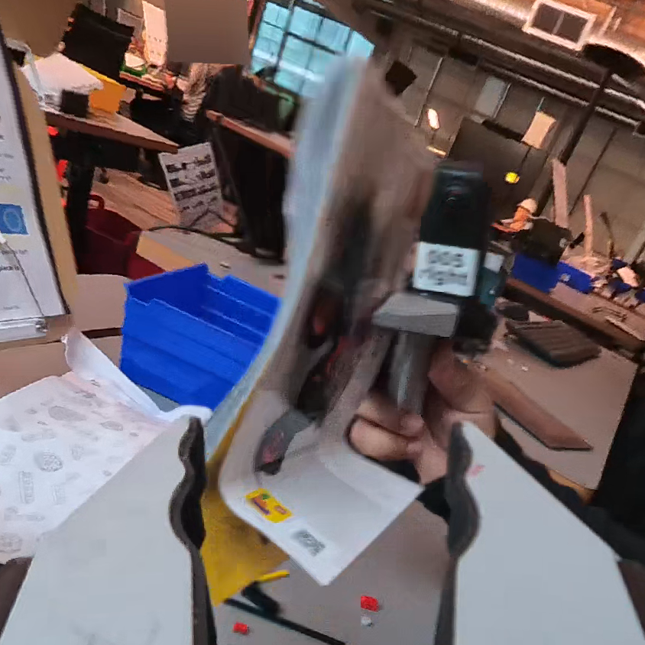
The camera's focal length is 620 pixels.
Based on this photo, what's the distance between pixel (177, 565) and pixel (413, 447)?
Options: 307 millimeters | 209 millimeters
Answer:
307 millimeters
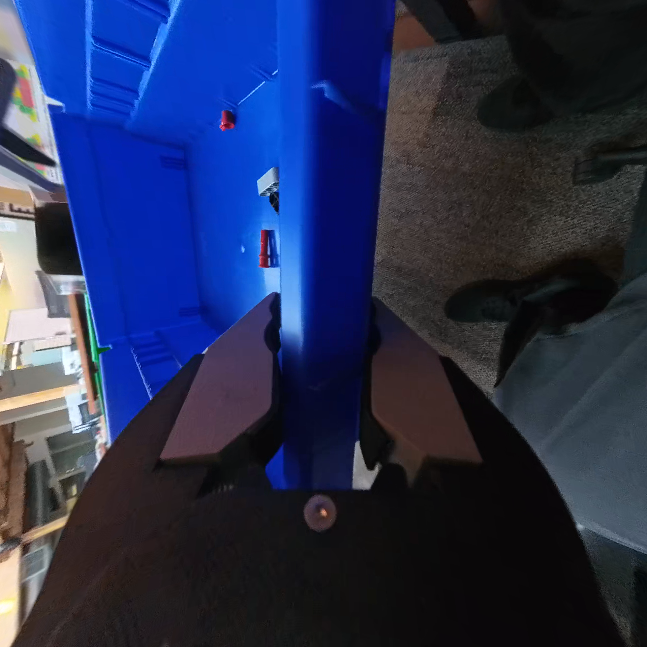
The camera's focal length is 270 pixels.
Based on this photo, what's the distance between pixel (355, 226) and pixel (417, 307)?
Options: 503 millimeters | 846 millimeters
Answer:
846 millimeters
